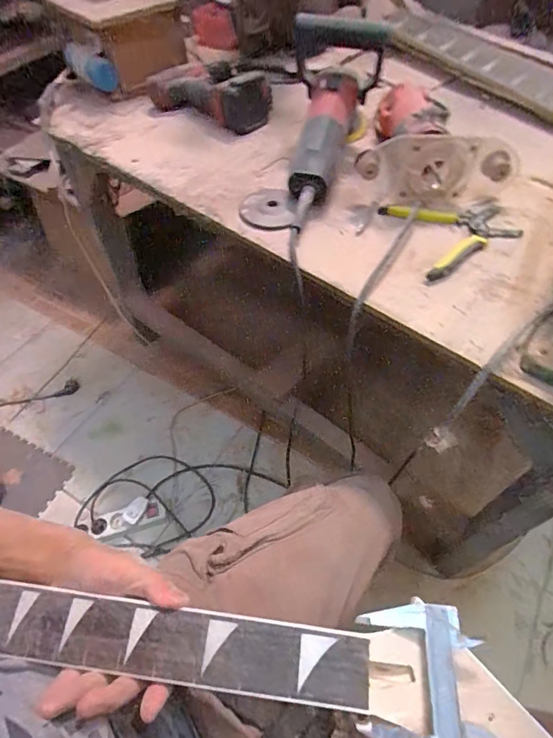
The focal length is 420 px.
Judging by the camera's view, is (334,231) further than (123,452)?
No

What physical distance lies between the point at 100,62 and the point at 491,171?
0.71 metres

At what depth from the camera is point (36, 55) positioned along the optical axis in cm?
119.5

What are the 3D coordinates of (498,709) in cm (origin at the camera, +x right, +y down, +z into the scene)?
(14.2, 21.8, 26.8)

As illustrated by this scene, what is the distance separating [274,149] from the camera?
2.140ft

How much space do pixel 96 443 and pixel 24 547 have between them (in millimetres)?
846

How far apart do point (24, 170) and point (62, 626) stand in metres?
1.39

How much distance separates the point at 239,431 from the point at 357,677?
898 millimetres

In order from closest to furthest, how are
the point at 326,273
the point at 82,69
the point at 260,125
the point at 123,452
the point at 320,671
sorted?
the point at 320,671 → the point at 326,273 → the point at 260,125 → the point at 82,69 → the point at 123,452

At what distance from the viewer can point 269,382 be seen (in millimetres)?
1178

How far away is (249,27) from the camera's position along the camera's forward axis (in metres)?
0.96

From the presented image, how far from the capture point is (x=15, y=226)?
146.9 cm

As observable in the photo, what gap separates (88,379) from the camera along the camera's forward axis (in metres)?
1.26

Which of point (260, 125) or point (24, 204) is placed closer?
point (260, 125)

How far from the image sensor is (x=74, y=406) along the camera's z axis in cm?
122.4

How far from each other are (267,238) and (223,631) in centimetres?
43.0

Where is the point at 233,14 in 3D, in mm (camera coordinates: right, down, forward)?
(-93, -768, 907)

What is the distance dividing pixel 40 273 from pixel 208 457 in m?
0.97

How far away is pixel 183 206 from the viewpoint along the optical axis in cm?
59.6

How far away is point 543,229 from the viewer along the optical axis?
0.53 metres

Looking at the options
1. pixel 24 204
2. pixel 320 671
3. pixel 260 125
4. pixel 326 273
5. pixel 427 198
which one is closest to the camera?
pixel 320 671

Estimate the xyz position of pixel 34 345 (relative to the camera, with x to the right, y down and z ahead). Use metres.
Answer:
(-0.781, -0.076, 1.348)

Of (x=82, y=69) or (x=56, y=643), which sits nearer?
(x=56, y=643)
